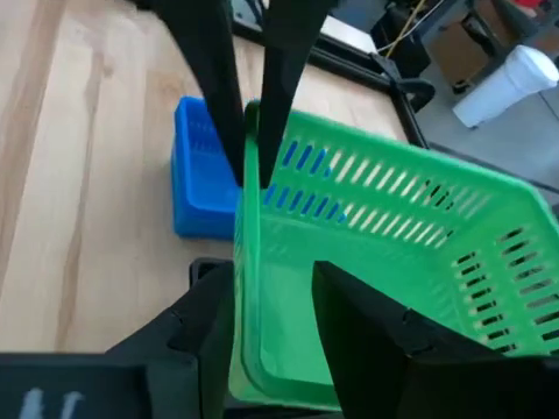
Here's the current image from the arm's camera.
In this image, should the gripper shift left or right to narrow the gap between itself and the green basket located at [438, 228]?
right

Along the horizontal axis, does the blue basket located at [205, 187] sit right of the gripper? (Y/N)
N

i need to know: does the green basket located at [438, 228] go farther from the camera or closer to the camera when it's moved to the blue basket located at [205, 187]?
farther

